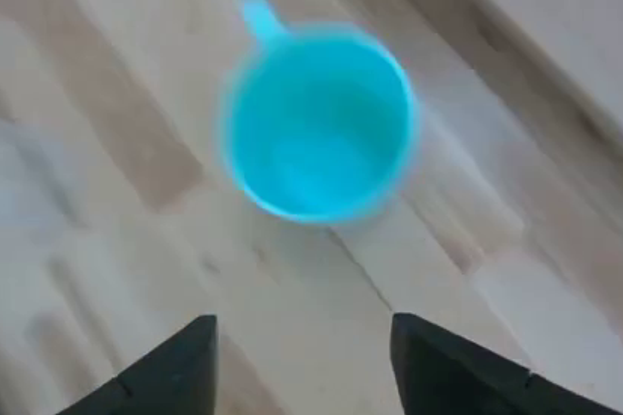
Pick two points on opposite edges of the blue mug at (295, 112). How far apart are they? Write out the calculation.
Actual span ≈ 8.5 cm
Endpoints: (226, 99), (416, 135)
Apparent span = √((416 − 226)² + (135 − 99)²) = 193 px
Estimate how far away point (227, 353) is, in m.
0.317
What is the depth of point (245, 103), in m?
0.231
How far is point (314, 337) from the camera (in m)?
0.303
